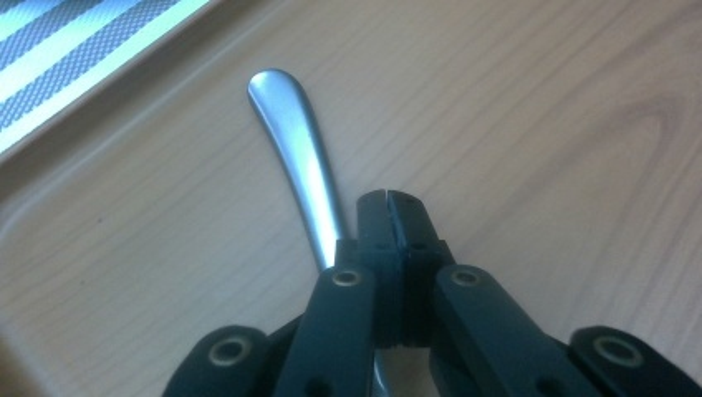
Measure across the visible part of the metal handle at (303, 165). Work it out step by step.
Real size ≈ 1.3 cm
Endpoints: (287, 172), (325, 157)
Size in the image = √((325 − 287)² + (172 − 157)²) = 41 px
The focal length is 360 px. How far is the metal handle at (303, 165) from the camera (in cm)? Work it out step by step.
Distance from the camera = focal length × real size / size in the image = 360 × 1.3 / 41 = 11.4 cm
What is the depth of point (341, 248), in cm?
8.2
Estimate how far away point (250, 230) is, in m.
0.112
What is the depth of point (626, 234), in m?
0.115
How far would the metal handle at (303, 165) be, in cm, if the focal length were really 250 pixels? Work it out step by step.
Distance from the camera = focal length × real size / size in the image = 250 × 1.3 / 41 = 7.9 cm
